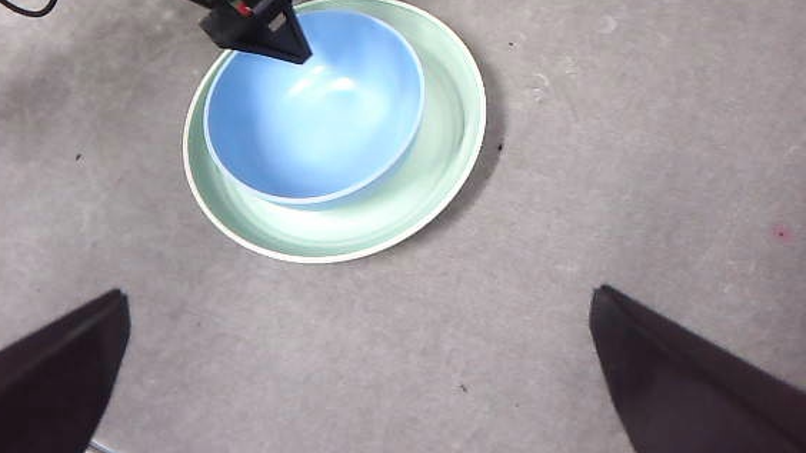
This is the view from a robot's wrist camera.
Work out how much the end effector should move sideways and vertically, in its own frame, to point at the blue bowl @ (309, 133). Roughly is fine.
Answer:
3 centimetres to the left; 7 centimetres down
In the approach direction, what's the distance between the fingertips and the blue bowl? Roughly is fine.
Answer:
31 centimetres
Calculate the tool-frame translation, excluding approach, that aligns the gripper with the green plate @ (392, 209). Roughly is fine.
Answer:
2 centimetres to the right; 11 centimetres down
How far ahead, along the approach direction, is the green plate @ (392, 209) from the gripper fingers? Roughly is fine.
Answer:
26 centimetres
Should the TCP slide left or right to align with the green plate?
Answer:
right
